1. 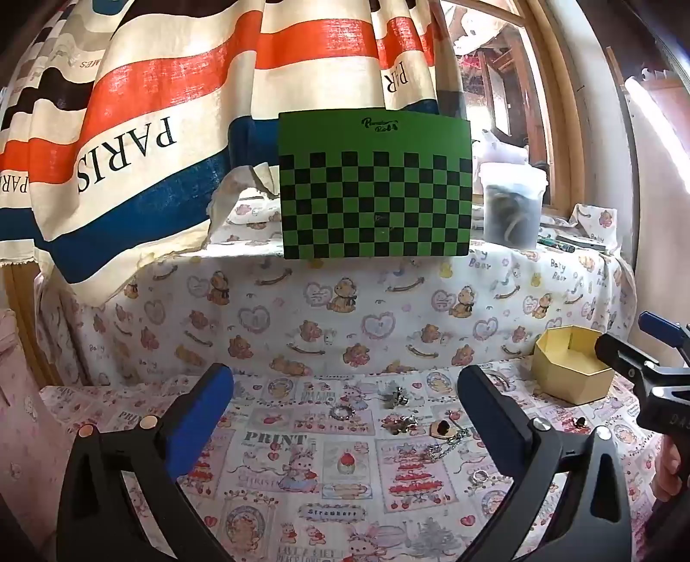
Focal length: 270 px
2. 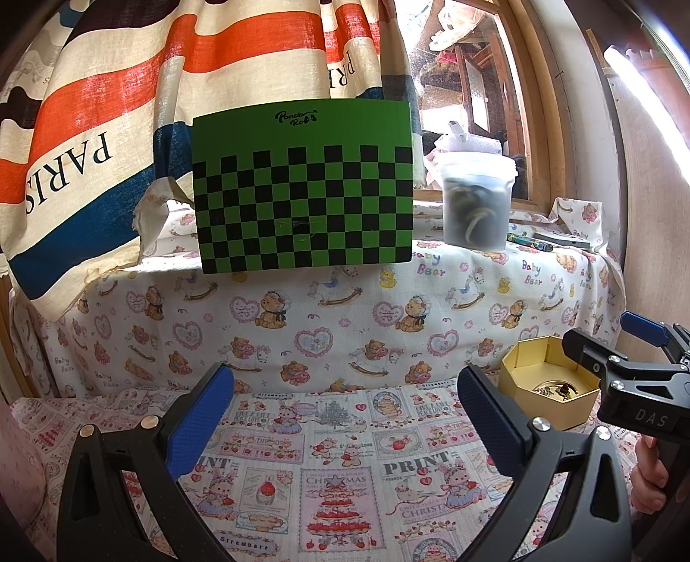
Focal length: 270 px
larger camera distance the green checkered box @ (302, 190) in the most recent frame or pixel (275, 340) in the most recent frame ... pixel (275, 340) in the most recent frame
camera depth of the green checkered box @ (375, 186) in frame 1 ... 207 mm
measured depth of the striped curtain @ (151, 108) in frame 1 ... 168 mm
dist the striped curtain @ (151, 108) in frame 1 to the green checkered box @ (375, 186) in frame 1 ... 246 mm
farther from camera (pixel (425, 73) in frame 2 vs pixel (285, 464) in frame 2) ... pixel (425, 73) in frame 2
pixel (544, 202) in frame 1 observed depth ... 415 mm
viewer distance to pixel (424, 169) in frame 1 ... 202 mm
